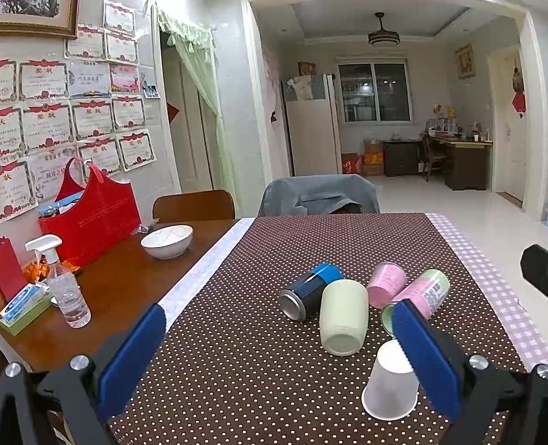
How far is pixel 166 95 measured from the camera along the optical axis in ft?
7.477

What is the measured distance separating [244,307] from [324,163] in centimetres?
370.4

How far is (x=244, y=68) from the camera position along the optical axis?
90.37 inches

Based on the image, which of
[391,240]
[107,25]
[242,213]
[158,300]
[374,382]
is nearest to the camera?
[374,382]

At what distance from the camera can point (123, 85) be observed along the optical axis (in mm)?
1192

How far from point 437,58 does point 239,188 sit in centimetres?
446.1

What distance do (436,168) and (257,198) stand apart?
10.405 ft

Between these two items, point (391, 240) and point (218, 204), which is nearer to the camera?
point (391, 240)

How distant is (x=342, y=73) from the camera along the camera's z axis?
4.383 metres

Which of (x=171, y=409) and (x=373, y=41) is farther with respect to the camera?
(x=373, y=41)

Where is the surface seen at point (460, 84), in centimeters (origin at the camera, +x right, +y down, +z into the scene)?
(321.3, -240.4, 348.7)

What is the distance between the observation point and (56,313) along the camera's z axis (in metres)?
0.519

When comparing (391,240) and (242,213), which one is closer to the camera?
(391,240)

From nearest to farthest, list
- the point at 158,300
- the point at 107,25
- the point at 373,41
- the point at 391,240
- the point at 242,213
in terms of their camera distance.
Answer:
the point at 158,300
the point at 391,240
the point at 107,25
the point at 242,213
the point at 373,41

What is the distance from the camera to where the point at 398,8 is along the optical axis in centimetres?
258.4

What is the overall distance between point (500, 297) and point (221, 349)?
530 mm

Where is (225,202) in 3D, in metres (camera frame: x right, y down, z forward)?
(-0.212, -0.086, 1.179)

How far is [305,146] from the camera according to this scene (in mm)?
3952

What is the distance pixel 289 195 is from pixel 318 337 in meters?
0.845

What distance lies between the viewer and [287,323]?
45.3 cm

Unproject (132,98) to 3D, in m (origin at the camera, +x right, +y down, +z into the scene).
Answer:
(-0.793, -0.692, 1.280)

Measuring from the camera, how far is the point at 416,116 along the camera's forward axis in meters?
4.342

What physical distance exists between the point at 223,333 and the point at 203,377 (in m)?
0.103
